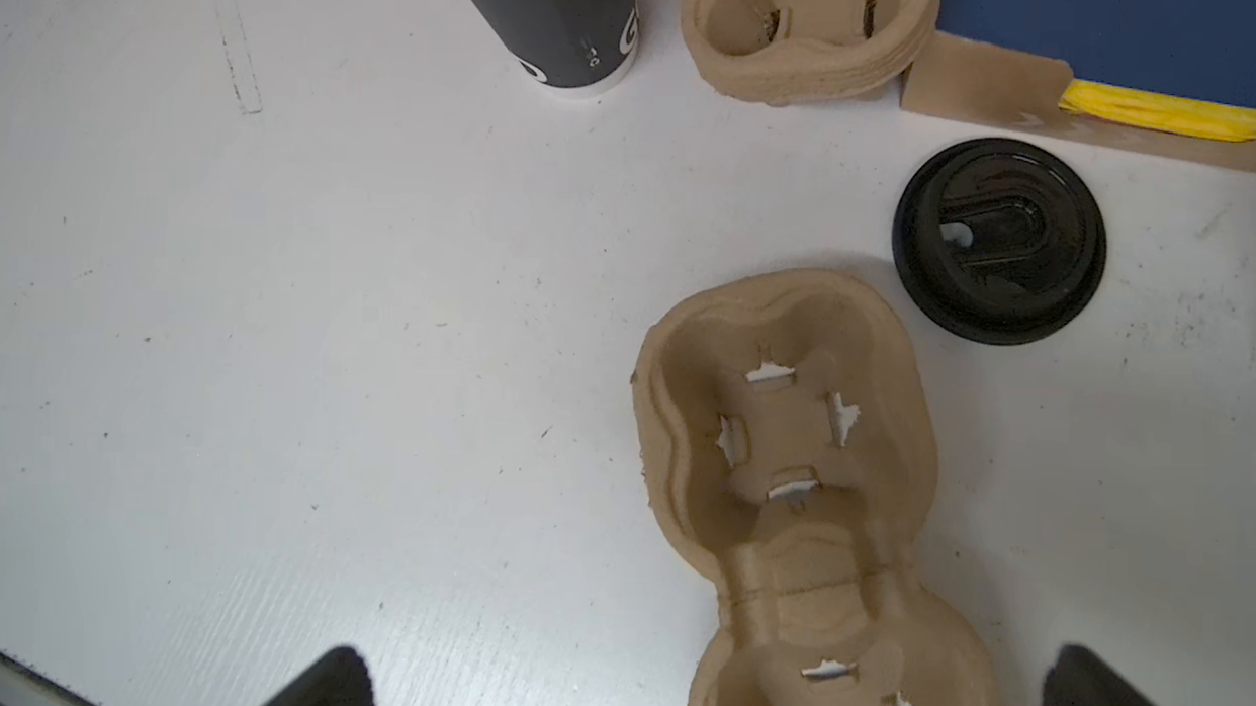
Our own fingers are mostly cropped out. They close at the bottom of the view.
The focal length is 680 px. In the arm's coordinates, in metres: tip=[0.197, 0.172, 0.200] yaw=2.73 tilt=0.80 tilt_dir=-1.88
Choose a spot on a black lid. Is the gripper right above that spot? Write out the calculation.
Black lid: pixel (999, 224)
Where the gripper would land: (745, 600)
Gap right in the picture ≈ 0.111 m
Gap up in the picture ≈ 0.139 m
Picture right, in the arm's axes = (cos(yaw), sin(yaw)) = (cos(2.73), sin(2.73)) = (-0.916, 0.400)
Picture up, in the arm's axes = (-sin(yaw), cos(yaw)) = (-0.400, -0.916)
Move = gap right × picture right + gap up × picture up = 0.111 × (-0.916, 0.400) + 0.139 × (-0.400, -0.916) = (-0.157, -0.083) m
Goal = tip + move = (0.197, 0.172) + (-0.157, -0.083) = (0.040, 0.089) m
Length of the move = √((-0.157)² + (-0.083)²) = 0.178 m
Lined up (within 0.02 m)? 0.178 ≥ 0.02, so no
